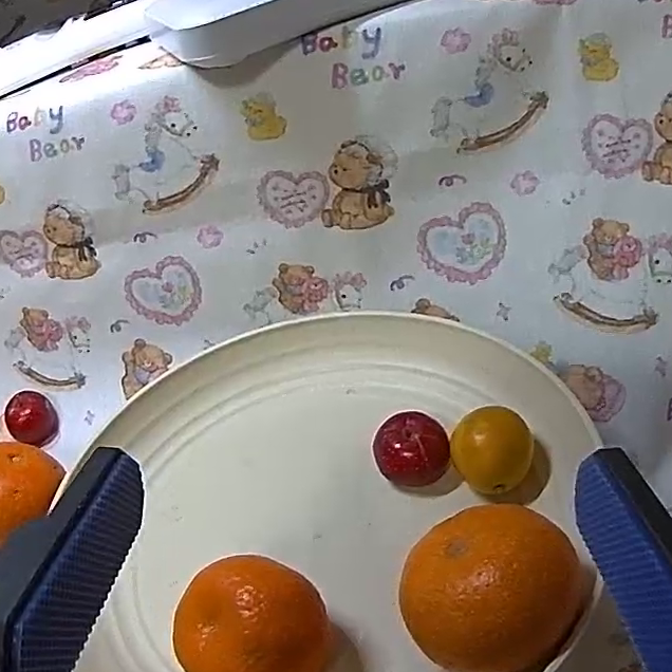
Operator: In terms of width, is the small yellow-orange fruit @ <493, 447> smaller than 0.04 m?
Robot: yes
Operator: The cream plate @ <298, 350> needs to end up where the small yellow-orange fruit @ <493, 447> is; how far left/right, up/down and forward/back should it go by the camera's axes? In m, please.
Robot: right by 0.071 m; down by 0.025 m; back by 0.073 m
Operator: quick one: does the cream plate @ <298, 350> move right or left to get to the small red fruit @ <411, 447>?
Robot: right
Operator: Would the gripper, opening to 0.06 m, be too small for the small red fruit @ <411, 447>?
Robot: no
